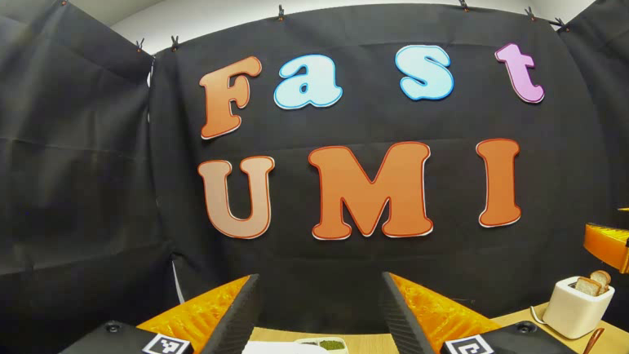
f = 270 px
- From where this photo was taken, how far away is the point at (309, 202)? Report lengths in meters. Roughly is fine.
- Around 0.70 meters.
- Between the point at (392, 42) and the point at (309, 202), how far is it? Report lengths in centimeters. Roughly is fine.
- Around 60 centimeters.
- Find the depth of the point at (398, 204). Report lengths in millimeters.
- Around 618 millimeters.
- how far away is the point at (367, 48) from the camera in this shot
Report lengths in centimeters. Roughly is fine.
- Around 69 centimeters.
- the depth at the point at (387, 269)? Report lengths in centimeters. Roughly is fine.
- Around 62 centimeters.
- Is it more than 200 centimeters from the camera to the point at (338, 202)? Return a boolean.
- False
